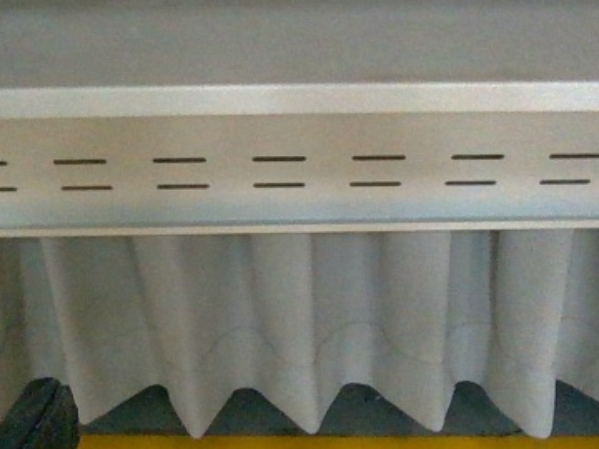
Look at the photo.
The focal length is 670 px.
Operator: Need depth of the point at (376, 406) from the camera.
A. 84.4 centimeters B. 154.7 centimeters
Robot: A. 84.4 centimeters
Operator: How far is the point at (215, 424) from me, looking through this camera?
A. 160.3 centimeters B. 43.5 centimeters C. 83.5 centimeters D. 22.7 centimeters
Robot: C. 83.5 centimeters
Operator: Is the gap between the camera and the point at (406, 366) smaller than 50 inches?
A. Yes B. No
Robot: A. Yes
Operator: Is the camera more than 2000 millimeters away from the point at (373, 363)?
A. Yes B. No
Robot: B. No
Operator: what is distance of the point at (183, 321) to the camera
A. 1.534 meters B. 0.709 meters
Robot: B. 0.709 meters
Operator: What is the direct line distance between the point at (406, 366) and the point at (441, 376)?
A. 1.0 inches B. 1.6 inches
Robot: B. 1.6 inches
